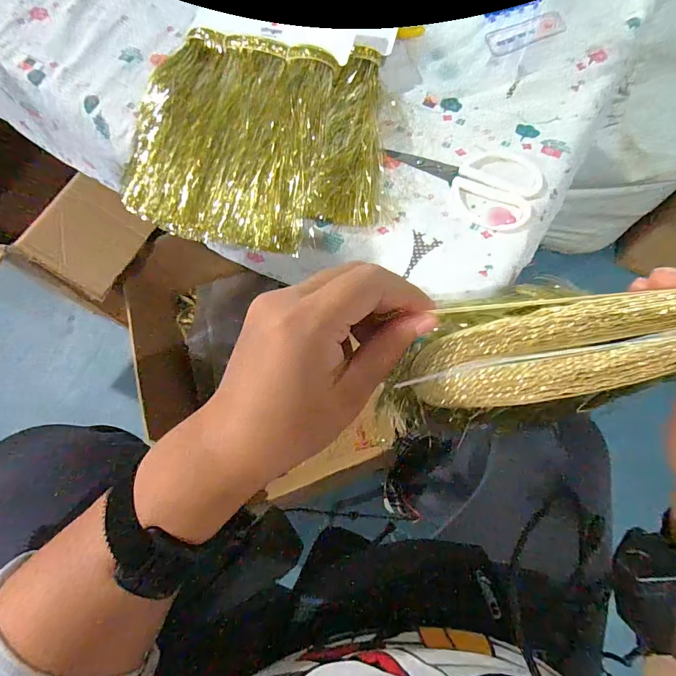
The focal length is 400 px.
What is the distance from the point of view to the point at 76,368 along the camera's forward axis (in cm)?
112.9

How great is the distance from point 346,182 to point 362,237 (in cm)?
4.9

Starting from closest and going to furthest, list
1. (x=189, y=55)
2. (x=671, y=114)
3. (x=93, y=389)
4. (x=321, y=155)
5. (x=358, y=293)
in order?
(x=358, y=293) → (x=321, y=155) → (x=189, y=55) → (x=671, y=114) → (x=93, y=389)

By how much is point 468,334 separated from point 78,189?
0.798 m

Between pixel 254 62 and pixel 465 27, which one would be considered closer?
pixel 254 62

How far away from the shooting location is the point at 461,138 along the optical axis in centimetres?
37.9

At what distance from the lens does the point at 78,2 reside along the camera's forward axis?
0.454 meters

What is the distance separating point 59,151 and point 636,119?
1.107 meters

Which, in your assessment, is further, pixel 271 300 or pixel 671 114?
pixel 671 114

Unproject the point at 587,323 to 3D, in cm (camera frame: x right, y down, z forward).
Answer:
(11.9, -0.7, 19.2)

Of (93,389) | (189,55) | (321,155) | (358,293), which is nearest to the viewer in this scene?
(358,293)

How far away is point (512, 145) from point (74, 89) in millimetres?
438

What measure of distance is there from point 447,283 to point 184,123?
0.272 m

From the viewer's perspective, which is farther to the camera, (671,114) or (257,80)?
(671,114)

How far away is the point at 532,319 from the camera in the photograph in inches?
7.72

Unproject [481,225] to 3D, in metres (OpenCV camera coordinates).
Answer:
(0.124, -0.098, 0.350)

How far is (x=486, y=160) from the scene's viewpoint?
1.213ft

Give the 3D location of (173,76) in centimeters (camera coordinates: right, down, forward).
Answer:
(-15.1, -24.1, 37.1)

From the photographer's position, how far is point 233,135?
352 millimetres

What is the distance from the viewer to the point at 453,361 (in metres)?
0.201

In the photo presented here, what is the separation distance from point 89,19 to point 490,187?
470 millimetres

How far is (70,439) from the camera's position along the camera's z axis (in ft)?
1.300

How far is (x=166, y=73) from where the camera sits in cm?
37.4
